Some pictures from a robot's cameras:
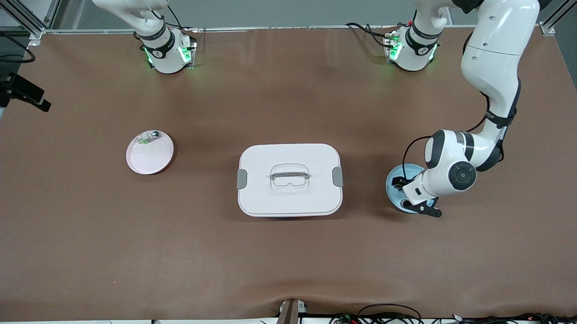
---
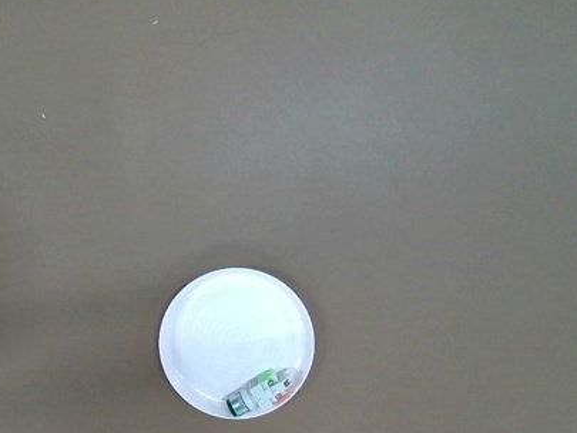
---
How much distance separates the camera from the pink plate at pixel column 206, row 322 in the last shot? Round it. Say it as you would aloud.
Sixty-five centimetres

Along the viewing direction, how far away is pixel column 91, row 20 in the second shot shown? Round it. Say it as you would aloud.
Sixty-three centimetres

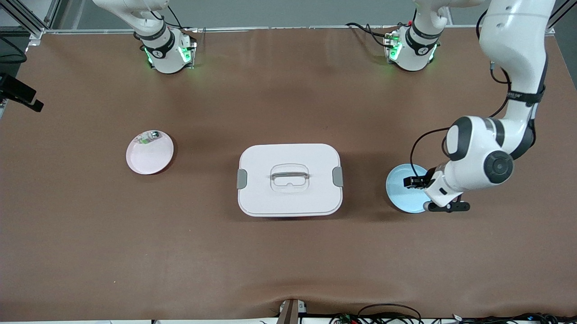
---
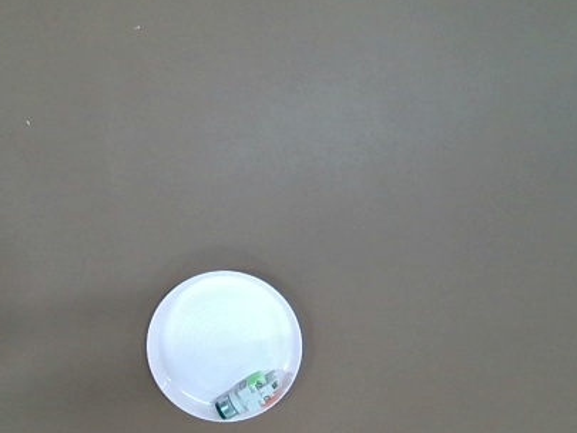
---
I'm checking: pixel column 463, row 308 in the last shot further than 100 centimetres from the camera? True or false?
False

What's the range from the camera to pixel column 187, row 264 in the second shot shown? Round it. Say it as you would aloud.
Sixty-five centimetres

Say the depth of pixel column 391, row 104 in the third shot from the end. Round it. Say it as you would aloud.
Sixty-seven centimetres

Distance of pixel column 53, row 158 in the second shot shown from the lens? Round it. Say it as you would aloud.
Sixty-three centimetres

